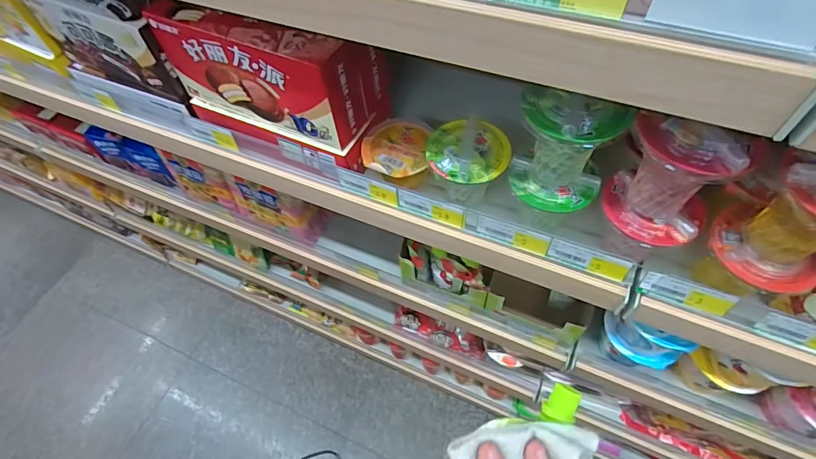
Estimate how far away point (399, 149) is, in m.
0.500
